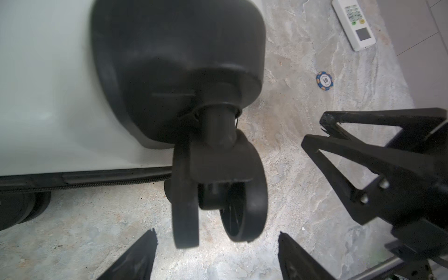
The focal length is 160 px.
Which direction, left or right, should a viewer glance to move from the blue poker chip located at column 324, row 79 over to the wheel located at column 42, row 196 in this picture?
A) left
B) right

A

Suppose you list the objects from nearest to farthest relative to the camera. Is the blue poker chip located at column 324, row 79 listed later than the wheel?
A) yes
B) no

A

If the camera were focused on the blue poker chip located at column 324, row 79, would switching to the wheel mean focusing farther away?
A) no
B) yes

A

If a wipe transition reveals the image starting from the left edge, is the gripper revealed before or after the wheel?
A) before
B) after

B

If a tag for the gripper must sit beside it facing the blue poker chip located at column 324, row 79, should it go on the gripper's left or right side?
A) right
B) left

A

